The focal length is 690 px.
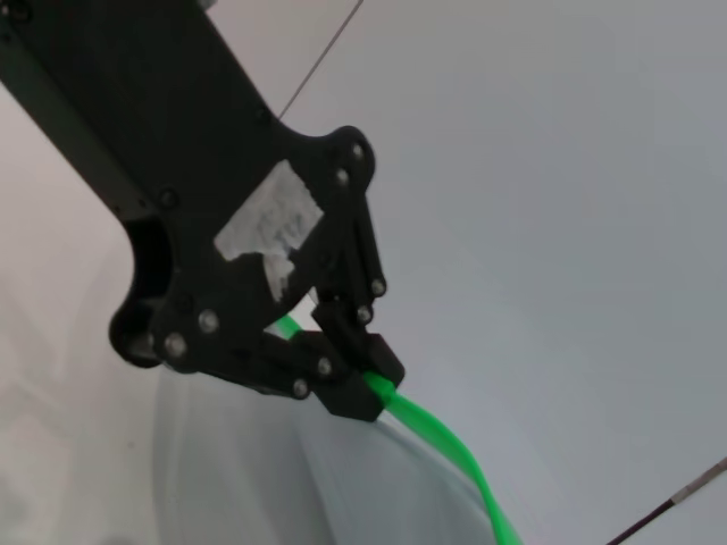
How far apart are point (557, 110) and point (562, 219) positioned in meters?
0.075

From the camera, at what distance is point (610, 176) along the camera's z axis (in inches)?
17.08

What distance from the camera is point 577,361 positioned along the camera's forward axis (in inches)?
17.00

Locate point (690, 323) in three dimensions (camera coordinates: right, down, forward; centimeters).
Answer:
(18.1, 2.8, 39.4)

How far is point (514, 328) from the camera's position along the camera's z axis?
462 millimetres

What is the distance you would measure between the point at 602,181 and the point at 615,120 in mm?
39

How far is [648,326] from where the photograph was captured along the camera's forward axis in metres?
0.408

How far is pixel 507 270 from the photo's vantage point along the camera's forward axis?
0.469 metres

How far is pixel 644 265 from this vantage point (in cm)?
41.4

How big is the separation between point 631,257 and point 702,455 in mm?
119

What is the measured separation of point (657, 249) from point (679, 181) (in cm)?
4.2

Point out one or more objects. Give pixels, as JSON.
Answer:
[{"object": "zipper", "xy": [442, 437]}, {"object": "bag", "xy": [341, 488]}]

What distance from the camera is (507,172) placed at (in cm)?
47.8

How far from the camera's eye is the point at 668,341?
1.312ft

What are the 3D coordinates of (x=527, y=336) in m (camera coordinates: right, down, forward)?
(0.103, 0.041, 0.455)
